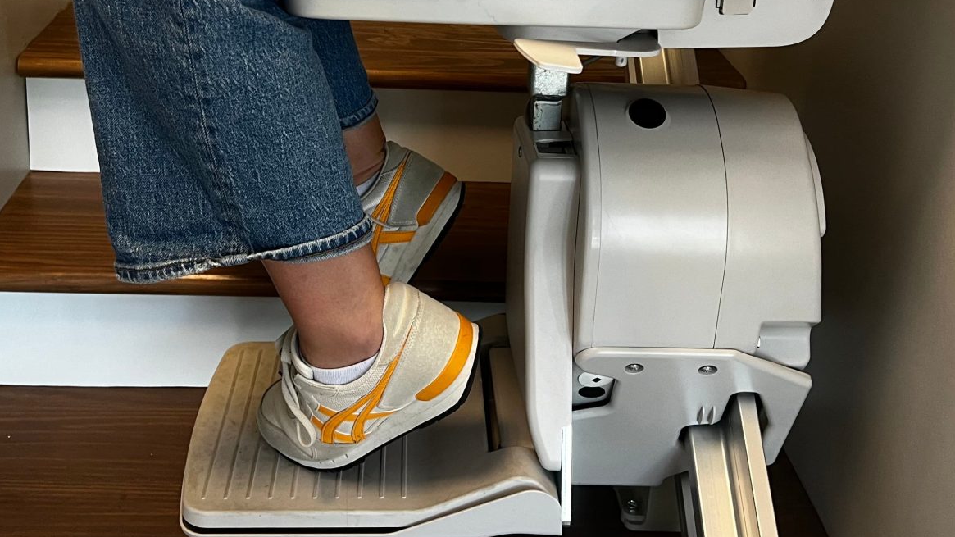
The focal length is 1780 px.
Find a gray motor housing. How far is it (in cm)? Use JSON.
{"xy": [665, 254], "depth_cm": 157.0}
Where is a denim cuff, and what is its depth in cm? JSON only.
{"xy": [249, 257], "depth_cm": 151.9}
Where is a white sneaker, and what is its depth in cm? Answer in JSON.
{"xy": [379, 394], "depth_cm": 164.4}
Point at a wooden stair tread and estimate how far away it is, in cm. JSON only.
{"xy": [131, 504], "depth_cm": 180.7}
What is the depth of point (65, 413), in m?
1.960
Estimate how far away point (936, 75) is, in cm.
164.9
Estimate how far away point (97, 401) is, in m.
1.991
